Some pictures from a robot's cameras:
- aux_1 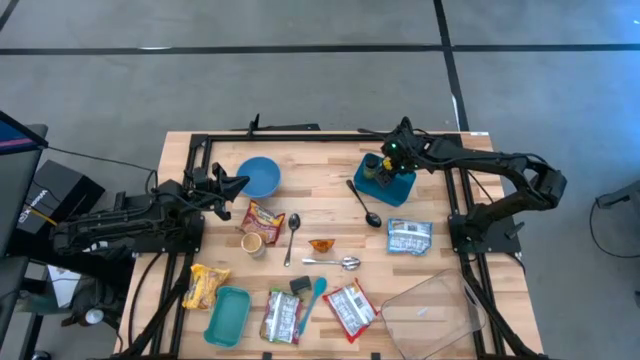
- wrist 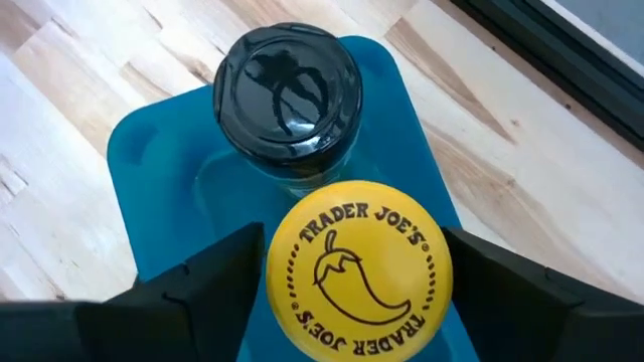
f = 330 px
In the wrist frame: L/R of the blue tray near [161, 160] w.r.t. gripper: left
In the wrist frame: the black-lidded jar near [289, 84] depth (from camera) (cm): 9.0
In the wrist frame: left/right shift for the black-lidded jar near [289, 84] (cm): 2.0 to the left
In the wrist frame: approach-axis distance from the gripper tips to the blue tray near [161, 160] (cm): 5.8
